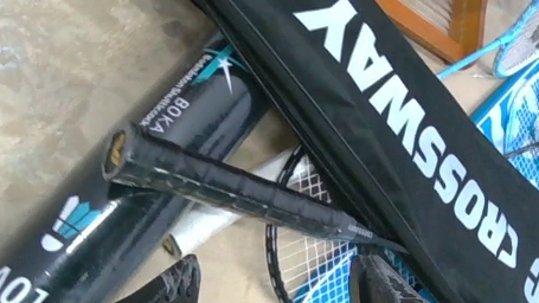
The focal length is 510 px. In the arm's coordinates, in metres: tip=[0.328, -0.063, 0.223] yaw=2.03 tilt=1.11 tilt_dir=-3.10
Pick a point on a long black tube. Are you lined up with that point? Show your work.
Long black tube: pixel (90, 234)
Going straight down, the gripper lands at: (110, 256)
Gap right in the image ~ -0.011 m
Gap up in the image ~ 0.011 m
Image right, in the arm's axes = (cos(yaw), sin(yaw)) = (cos(2.03), sin(2.03)) = (-0.443, 0.896)
Image up, in the arm's axes = (-sin(yaw), cos(yaw)) = (-0.896, -0.443)
Move = gap right * image right + gap up * image up = -0.011 * (-0.443, 0.896) + 0.011 * (-0.896, -0.443) = (-0.005, -0.015) m
New position = tip + move = (0.328, -0.063) + (-0.005, -0.015) = (0.323, -0.078) m
Distance to move = sqrt((-0.005)**2 + (-0.015)**2) = 0.016 m
Lined up (within 0.02 m)? 0.016 < 0.02, so yes
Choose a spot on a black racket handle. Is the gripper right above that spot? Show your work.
Black racket handle: pixel (147, 162)
Going straight down, the gripper lands at: (110, 256)
Gap right in the image ~ 0.004 m
Gap up in the image ~ 0.046 m
Image right, in the arm's axes = (cos(yaw), sin(yaw)) = (cos(2.03), sin(2.03)) = (-0.443, 0.896)
Image up, in the arm's axes = (-sin(yaw), cos(yaw)) = (-0.896, -0.443)
Move = gap right * image right + gap up * image up = 0.004 * (-0.443, 0.896) + 0.046 * (-0.896, -0.443) = (-0.043, -0.017) m
New position = tip + move = (0.328, -0.063) + (-0.043, -0.017) = (0.285, -0.080) m
Distance to move = sqrt((-0.043)**2 + (-0.017)**2) = 0.046 m
Lined up (within 0.02 m)? 0.046 >= 0.02, so no
